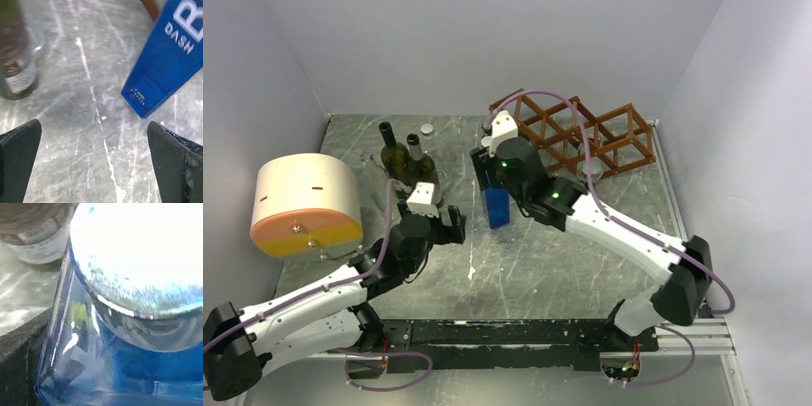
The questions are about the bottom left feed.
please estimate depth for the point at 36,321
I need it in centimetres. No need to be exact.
13 centimetres

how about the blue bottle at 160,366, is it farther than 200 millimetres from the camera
No

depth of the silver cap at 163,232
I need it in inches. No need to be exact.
4 inches

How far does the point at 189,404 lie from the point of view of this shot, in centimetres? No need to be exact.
10 centimetres

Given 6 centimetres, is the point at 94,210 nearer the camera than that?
No

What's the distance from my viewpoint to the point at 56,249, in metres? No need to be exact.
0.40 metres

